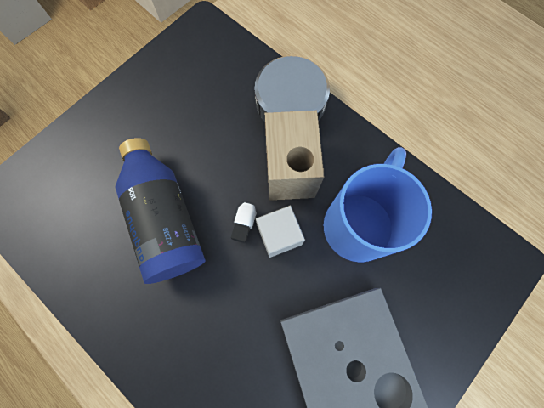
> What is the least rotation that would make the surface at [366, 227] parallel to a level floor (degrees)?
Approx. 0°.
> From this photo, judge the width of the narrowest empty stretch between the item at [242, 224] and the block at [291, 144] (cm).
Approx. 2 centimetres.
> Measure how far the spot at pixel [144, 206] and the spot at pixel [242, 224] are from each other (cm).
Approx. 10 centimetres.
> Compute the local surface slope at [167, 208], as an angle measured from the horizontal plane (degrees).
Approx. 36°.
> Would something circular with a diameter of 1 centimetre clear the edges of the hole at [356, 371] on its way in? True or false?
True.
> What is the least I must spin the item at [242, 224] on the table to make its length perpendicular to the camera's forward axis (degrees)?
Approx. 75°.
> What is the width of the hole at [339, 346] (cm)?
Approx. 1 centimetre.
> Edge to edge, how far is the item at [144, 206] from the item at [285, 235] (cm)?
Approx. 6 centimetres.
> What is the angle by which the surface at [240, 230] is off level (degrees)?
Approx. 0°.
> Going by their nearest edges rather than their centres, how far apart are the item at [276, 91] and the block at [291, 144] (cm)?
Approx. 1 centimetre.
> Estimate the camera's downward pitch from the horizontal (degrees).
Approx. 75°.
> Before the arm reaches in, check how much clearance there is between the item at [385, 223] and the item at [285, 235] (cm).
Approx. 3 centimetres.
